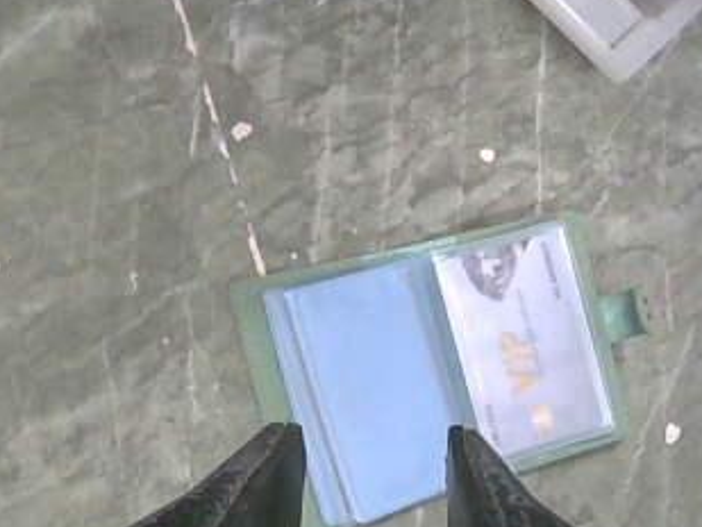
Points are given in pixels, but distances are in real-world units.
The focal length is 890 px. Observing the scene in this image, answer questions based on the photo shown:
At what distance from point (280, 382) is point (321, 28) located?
15.0 centimetres

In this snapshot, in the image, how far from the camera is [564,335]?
374 millimetres

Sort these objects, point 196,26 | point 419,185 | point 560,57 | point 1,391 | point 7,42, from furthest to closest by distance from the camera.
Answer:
point 560,57 → point 419,185 → point 196,26 → point 7,42 → point 1,391

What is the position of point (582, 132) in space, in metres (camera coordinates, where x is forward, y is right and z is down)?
(0.425, 0.111, -0.062)

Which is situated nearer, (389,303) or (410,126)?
(389,303)

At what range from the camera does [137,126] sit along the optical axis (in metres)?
0.347

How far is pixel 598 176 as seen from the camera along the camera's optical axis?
42.4 centimetres

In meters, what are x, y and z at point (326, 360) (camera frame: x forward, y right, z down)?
(0.348, -0.009, 0.038)

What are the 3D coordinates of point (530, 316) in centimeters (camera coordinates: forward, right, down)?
(37.3, 7.6, 2.3)

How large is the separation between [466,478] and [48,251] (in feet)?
0.785

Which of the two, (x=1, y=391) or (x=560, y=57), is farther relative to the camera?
(x=560, y=57)

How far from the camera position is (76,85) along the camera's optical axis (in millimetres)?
341

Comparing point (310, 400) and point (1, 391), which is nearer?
point (1, 391)

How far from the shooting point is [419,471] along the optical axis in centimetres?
35.5

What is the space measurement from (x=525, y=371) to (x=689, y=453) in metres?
0.111

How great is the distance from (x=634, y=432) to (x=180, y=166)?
0.776 ft

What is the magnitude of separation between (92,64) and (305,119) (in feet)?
0.276

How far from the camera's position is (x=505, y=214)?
15.78 inches

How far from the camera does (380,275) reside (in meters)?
0.359

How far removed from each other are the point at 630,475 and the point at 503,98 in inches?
7.25

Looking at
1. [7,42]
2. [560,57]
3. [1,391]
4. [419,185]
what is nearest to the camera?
[1,391]

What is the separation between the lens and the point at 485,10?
1.365 feet

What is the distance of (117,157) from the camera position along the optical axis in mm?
341
